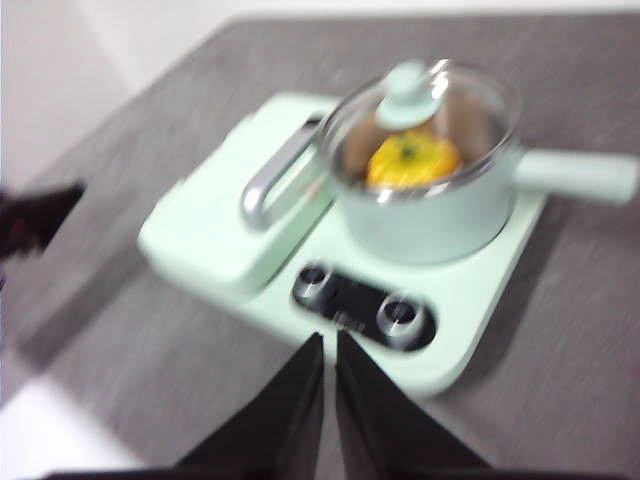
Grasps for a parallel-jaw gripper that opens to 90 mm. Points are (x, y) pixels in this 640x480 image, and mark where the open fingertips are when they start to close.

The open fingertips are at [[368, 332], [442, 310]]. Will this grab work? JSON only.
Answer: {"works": true}

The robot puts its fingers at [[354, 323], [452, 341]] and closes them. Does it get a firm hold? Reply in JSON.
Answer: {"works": true}

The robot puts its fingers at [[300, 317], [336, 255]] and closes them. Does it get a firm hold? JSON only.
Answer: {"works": false, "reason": "blocked"}

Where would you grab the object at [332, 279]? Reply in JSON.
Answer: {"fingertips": [[301, 263], [333, 314]]}

